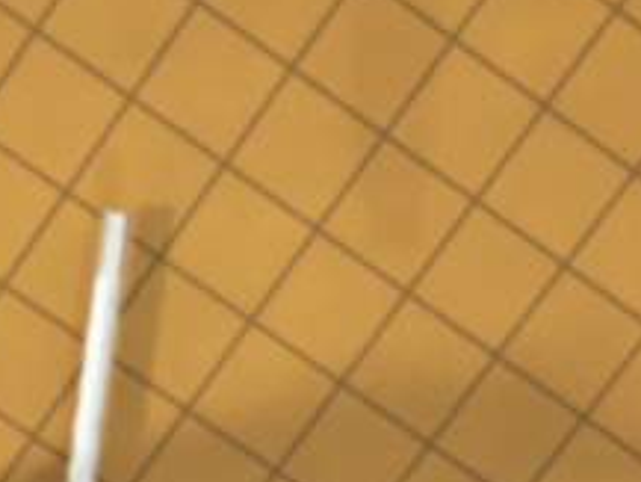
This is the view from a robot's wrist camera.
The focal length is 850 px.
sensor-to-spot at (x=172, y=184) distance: 13.5 centimeters
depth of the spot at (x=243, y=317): 13.9 centimeters
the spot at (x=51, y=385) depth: 13.3 centimeters
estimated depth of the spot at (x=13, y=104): 12.9 centimeters
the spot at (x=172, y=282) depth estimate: 13.6 centimeters
